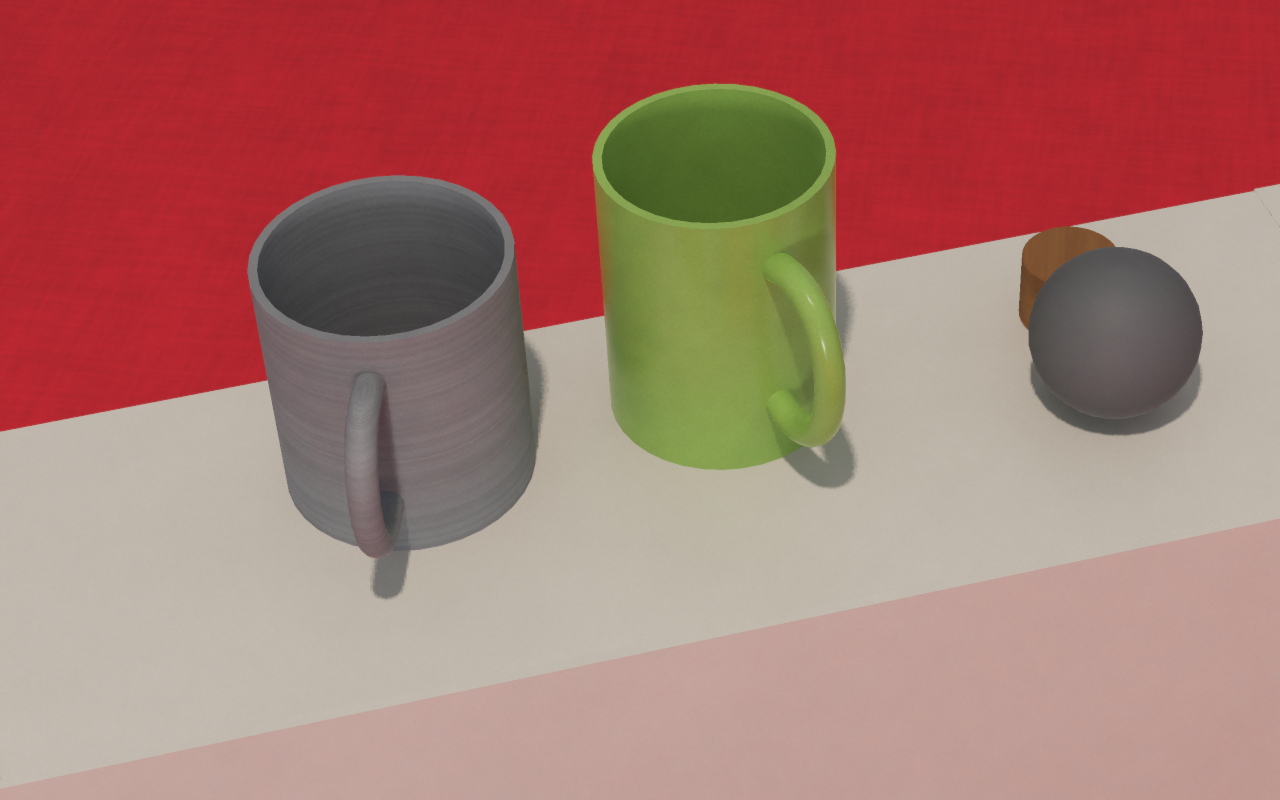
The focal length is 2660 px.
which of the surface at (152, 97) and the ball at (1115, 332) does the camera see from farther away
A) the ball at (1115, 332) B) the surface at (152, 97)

B) the surface at (152, 97)

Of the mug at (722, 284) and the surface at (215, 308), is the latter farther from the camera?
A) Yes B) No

A) Yes

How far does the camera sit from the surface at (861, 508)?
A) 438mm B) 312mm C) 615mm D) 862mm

D) 862mm

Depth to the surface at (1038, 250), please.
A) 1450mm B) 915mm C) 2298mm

B) 915mm

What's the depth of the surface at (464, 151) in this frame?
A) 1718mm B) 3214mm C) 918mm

A) 1718mm

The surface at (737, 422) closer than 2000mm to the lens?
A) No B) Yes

B) Yes

